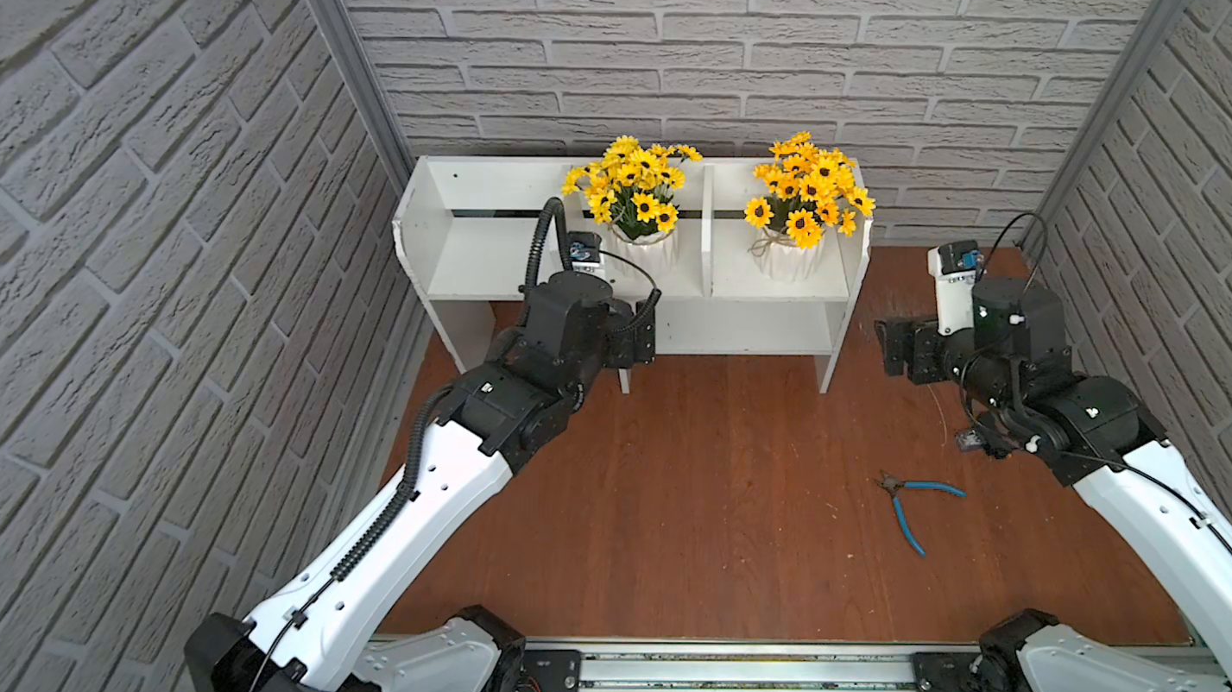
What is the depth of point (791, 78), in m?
1.015
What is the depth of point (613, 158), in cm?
74.6
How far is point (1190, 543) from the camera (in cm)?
43.1
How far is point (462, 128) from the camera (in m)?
1.097
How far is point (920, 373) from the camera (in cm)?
65.0
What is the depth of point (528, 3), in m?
0.920
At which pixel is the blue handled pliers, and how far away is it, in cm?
(894, 487), 91.7 cm
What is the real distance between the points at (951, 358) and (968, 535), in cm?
40.1
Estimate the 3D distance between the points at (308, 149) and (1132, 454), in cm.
102.1
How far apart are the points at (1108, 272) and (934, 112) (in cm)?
39.1
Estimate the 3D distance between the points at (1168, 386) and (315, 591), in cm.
105.1
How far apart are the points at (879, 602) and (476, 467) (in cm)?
60.3
